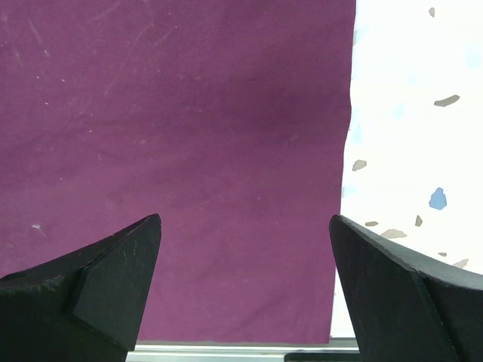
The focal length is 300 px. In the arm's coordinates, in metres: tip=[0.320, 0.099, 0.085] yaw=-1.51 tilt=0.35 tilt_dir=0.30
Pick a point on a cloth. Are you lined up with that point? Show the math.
Cloth: at (200, 113)
Spot straight below the gripper: (255, 157)
Error right in the image ≈ -0.036 m
Error up in the image ≈ 0.031 m
Image right, in the arm's axes = (cos(yaw), sin(yaw)) = (cos(-1.51), sin(-1.51)) = (0.061, -0.998)
Image up, in the arm's axes = (-sin(yaw), cos(yaw)) = (0.998, 0.061)
Move = error right × image right + error up × image up = -0.036 × (0.061, -0.998) + 0.031 × (0.998, 0.061) = (0.029, 0.038) m
New position = tip + move = (0.320, 0.099) + (0.029, 0.038) = (0.349, 0.137) m
Length of the move = √(0.029² + 0.038²) = 0.048 m
Lined up (within 0.02 m)? 0.048 ≥ 0.02, so no
